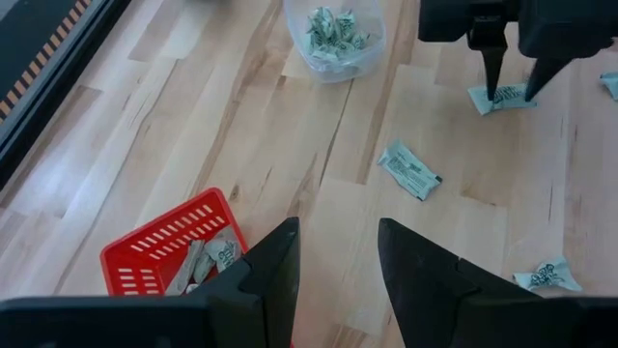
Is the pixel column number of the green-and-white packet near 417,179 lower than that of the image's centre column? no
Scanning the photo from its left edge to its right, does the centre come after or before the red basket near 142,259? after
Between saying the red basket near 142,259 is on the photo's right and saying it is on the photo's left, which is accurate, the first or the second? the second
